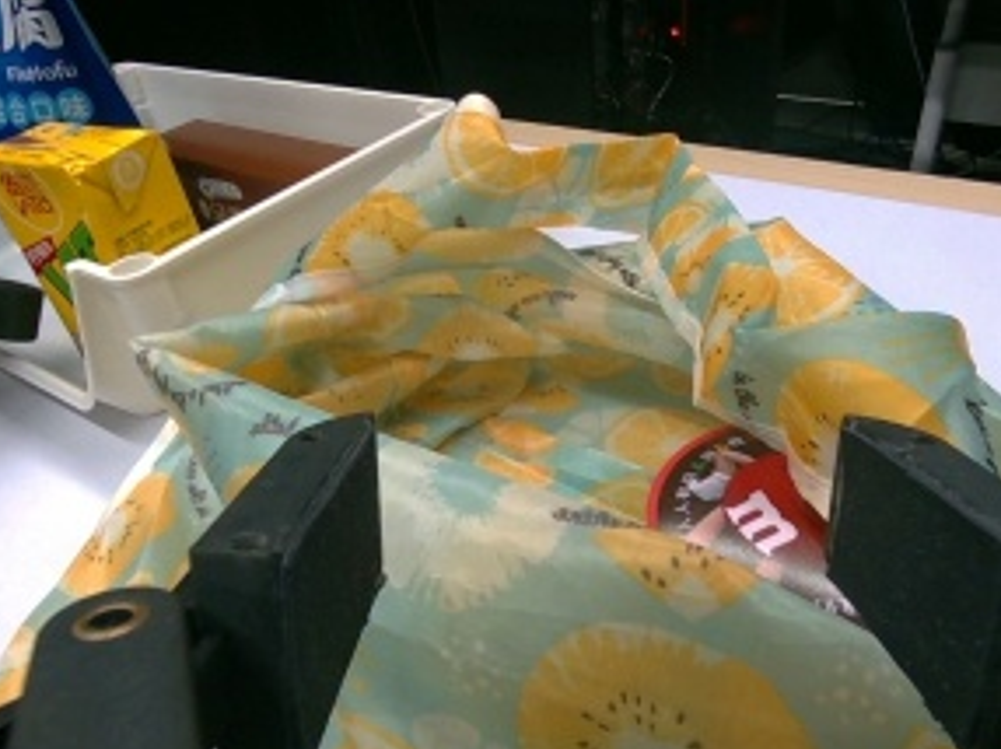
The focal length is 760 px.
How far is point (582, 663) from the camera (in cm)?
12.5
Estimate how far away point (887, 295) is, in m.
0.35
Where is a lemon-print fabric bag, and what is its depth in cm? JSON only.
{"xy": [603, 687], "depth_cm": 12.4}
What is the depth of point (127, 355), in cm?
29.4
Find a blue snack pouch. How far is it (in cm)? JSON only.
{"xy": [1, 64], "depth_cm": 36.2}
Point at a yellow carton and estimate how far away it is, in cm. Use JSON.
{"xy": [82, 187], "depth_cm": 29.8}
